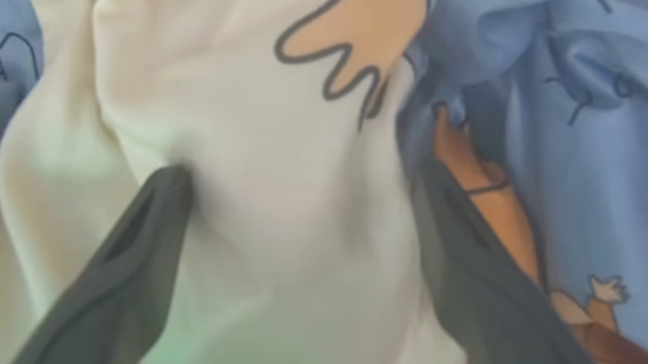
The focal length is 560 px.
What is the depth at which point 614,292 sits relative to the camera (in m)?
0.12

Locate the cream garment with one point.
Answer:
(204, 24)

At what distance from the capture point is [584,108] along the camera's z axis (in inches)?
4.48

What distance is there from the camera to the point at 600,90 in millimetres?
112

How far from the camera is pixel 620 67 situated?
0.362 ft

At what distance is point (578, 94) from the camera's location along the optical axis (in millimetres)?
115

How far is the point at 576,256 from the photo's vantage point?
120 mm
